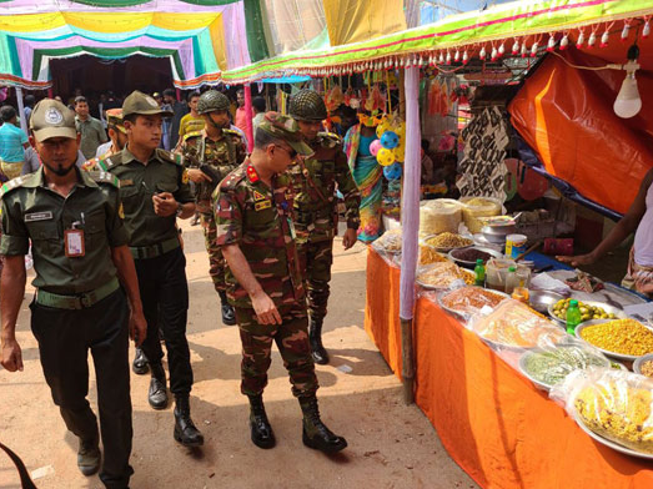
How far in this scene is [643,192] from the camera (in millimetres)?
3166

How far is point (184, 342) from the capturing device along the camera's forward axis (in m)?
3.24

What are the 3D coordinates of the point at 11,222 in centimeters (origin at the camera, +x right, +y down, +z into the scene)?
(-150, -10, 233)

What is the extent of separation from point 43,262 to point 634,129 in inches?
148

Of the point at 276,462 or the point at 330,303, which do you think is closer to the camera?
the point at 276,462

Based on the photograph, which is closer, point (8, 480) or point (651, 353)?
point (651, 353)

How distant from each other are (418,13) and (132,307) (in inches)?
99.7

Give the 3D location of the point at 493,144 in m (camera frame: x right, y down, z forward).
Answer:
(1.97, -1.19, 5.85)

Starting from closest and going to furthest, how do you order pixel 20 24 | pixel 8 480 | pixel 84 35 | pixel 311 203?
pixel 8 480
pixel 311 203
pixel 20 24
pixel 84 35

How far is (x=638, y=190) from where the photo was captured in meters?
3.34

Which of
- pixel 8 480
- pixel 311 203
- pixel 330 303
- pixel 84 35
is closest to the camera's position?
pixel 8 480

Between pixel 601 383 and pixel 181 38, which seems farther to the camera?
pixel 181 38

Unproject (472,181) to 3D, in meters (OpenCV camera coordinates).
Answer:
(1.87, -0.81, 6.35)

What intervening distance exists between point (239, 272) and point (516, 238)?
2.22 m

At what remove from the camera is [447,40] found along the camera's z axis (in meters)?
2.52

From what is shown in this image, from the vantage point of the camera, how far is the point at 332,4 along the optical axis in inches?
163

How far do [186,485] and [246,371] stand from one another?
726mm

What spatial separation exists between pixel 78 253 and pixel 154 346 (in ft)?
4.20

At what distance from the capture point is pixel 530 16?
6.51ft

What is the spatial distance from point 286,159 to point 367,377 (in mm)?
2089

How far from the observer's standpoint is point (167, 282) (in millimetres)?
3212

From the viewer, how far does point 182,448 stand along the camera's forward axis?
319 centimetres

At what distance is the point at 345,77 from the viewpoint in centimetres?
886
